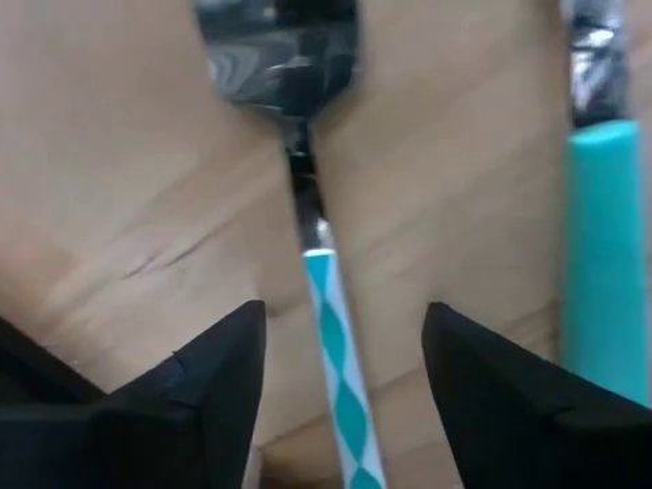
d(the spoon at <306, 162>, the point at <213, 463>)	5.4cm
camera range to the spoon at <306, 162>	8.5cm
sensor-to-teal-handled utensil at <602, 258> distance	8.9cm
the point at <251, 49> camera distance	7.4cm
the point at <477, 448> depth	7.9cm
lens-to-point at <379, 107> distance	7.9cm
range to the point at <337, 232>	9.2cm
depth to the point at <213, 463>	6.4cm
